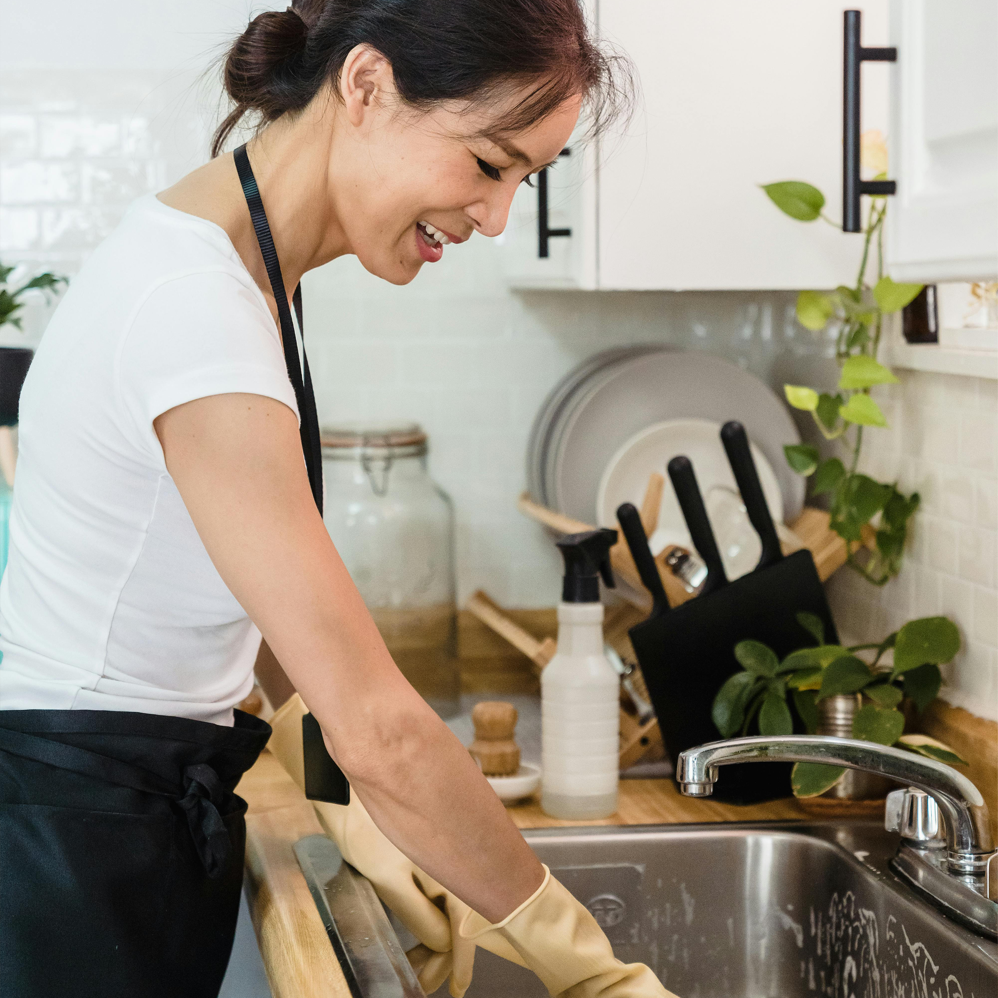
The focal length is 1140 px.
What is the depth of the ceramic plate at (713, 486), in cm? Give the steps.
Edge pixels: (628, 439), (783, 522)
Real size ≈ 24.6 cm
Size in the image = √((783 - 628)² + (522 - 439)²) = 176 px
Depth = focal length × real size / size in the image = 1140 × 24.6 / 176 = 159.3 cm
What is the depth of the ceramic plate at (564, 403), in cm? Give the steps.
Edge pixels: (658, 344), (536, 500)
Real size ≈ 29.6 cm
Size in the image = √((658 - 536)² + (500 - 344)²) = 198 px
Depth = focal length × real size / size in the image = 1140 × 29.6 / 198 = 170.4 cm
